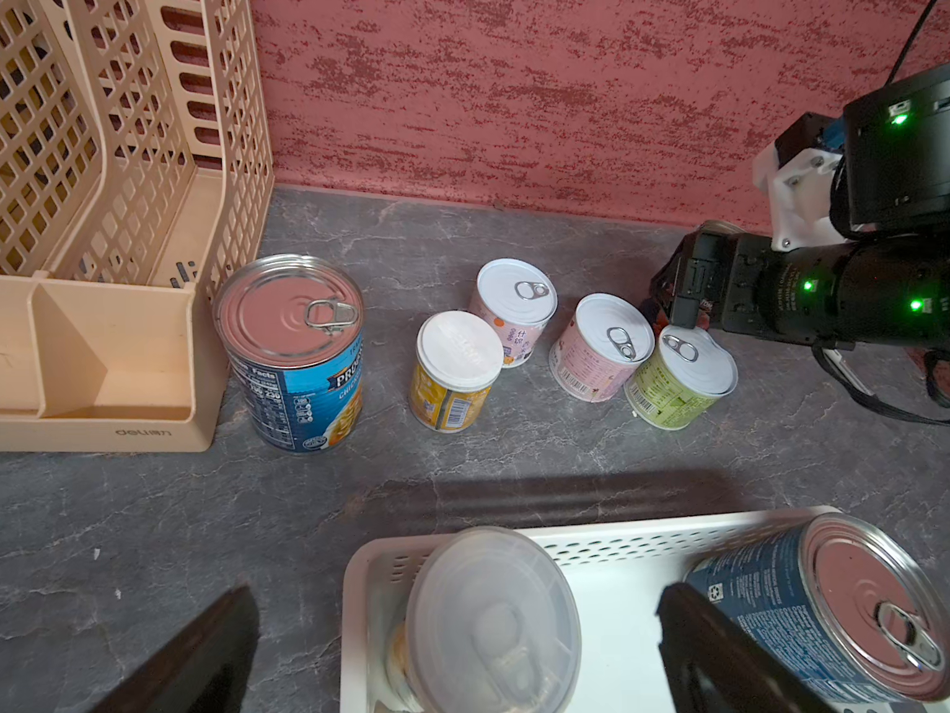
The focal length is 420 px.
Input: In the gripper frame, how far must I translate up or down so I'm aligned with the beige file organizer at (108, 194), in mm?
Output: 57mm up.
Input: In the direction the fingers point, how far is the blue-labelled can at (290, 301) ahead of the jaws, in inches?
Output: 7.4in.
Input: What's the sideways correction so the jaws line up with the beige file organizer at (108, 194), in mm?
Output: 257mm left.
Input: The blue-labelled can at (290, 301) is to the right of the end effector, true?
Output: No.
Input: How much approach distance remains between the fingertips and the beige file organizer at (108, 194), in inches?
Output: 10.5in.
